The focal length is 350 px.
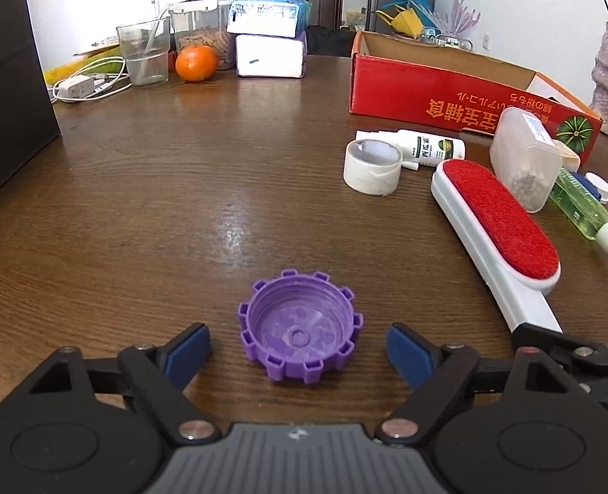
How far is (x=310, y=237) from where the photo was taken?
21.7cm

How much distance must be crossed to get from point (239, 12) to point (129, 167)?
0.301 metres

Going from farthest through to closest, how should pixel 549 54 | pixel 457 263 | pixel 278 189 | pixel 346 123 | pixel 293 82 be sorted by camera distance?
pixel 549 54 → pixel 293 82 → pixel 346 123 → pixel 278 189 → pixel 457 263

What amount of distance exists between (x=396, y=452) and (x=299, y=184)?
224mm

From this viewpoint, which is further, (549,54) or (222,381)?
(549,54)

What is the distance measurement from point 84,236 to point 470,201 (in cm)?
26.3

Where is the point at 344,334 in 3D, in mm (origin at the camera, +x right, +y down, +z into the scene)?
(18, 38, 148)

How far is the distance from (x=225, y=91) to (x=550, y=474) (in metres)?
0.479

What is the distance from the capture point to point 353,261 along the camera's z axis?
203 mm

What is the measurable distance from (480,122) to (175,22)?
0.475m

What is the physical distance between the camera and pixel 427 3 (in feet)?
6.499

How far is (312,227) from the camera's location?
0.735 feet

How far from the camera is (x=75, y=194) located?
9.73 inches

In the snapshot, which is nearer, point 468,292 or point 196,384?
point 196,384

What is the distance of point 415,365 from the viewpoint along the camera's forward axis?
0.374ft

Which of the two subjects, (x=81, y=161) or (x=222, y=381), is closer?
(x=222, y=381)

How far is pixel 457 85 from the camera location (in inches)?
12.37

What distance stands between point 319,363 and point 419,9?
2537 millimetres

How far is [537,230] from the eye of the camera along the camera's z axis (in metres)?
0.187

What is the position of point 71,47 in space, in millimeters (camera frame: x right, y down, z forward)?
(-2057, -1760, 2189)

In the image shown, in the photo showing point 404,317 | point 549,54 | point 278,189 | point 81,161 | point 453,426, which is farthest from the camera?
point 549,54

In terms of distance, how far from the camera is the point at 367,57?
1.039ft

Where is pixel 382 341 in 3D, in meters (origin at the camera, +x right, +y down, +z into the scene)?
(0.039, 0.046, 0.163)
